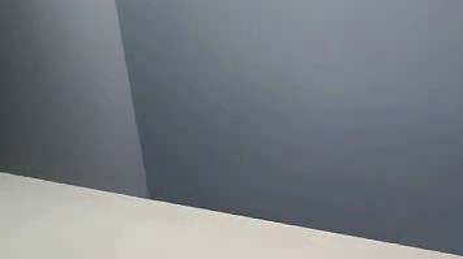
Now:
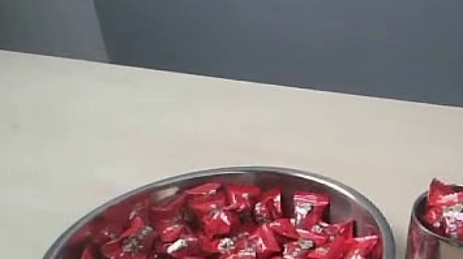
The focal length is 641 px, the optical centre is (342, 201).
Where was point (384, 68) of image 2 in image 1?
[402, 203]
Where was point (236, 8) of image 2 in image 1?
[268, 143]
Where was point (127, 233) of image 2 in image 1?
out of view
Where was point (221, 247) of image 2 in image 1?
out of view
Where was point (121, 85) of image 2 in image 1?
[164, 223]
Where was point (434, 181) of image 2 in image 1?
out of view
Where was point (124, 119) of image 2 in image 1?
out of view
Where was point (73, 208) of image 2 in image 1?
out of view
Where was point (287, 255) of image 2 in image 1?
out of view
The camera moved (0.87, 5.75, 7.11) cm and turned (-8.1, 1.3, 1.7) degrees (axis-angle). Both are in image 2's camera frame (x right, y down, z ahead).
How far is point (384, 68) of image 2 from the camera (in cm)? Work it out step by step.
Same point in image 1: (402, 203)
Lens distortion: small
Corrected for the turn = (402, 203) rotated by (8.1, -1.3, -1.7) degrees = (387, 110)
Parallax in y = 110 - 68 = 42 px
Pixels from centre = 110 - 201 = -91 px
Depth = (focal length * move down - pixels from centre * move ahead) / parallax = (641 * 5.75 - (-91) * 7.11) / 42 = (3685.75 - (-647.01)) / 42 = 4332.76 / 42 = 103.2 cm
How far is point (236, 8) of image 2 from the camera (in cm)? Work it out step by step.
Same point in image 1: (268, 143)
Lens distortion: small
Corrected for the turn = (268, 143) rotated by (8.1, -1.3, -1.7) degrees = (248, 52)
Parallax in y = 52 - 8 = 44 px
Pixels from centre = 52 - 201 = -149 px
Depth = (focal length * move down - pixels from centre * move ahead) / parallax = (641 * 5.75 - (-149) * 7.11) / 44 = (3685.75 - (-1059.39)) / 44 = 4745.14 / 44 = 107.8 cm
